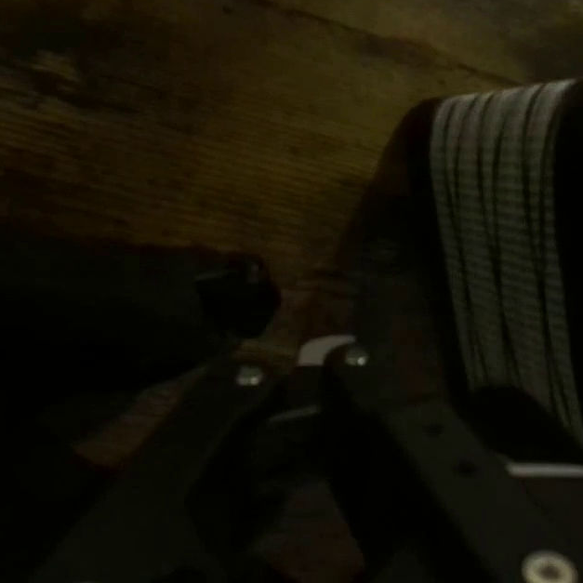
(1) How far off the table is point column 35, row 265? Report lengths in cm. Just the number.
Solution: 8
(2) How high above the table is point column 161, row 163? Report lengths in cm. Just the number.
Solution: 0
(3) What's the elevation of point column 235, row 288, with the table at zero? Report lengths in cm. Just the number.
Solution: 5
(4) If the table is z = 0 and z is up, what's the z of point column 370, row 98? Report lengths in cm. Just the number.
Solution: 0
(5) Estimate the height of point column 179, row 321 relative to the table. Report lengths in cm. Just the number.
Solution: 7
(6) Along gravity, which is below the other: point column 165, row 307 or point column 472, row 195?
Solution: point column 472, row 195
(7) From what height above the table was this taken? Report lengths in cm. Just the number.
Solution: 22
